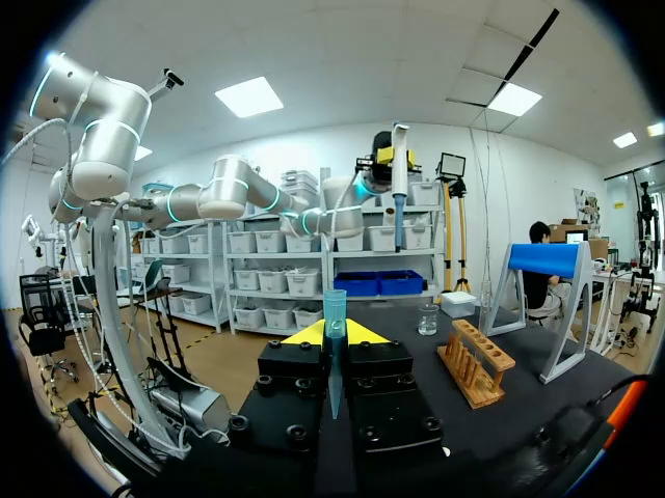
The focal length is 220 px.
In this picture, how far from the camera is the point at (x=315, y=312), in m? Digits only.
Answer: 2.18
In this picture, how far from the camera is the point at (x=435, y=381), in m? Digits only.
Answer: 0.35
In this picture, how far from the camera is the point at (x=211, y=157), in m? Digits only.
Answer: 2.93
In this picture, how far from the camera is the point at (x=198, y=277), in m? Digits only.
Answer: 2.83
